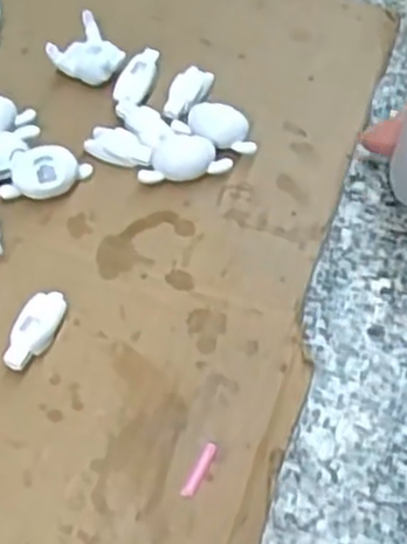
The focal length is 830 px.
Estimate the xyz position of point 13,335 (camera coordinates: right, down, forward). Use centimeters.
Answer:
(-6.2, 2.1, 27.7)

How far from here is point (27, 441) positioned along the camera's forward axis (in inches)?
10.62

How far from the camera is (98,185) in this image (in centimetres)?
32.0

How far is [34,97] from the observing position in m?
0.347

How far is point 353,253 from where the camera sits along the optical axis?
0.307 m

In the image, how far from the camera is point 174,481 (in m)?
0.262

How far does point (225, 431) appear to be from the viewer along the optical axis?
270 mm

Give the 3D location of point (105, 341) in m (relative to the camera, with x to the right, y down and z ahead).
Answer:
(-0.033, 0.023, 0.287)

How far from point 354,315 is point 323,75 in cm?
11.1

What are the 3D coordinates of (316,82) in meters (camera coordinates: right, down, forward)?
(0.048, -0.080, 0.346)

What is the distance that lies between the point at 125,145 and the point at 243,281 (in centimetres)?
7.2

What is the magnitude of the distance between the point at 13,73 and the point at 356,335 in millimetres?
184

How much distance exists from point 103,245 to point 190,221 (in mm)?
33

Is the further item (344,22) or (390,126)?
(344,22)

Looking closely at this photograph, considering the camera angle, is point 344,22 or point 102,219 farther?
point 344,22

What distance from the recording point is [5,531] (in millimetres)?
256

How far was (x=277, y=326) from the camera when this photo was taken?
28.8 centimetres

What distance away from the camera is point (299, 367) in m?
0.280

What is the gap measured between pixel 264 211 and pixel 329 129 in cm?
4.9

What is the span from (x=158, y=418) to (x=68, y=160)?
0.104 metres
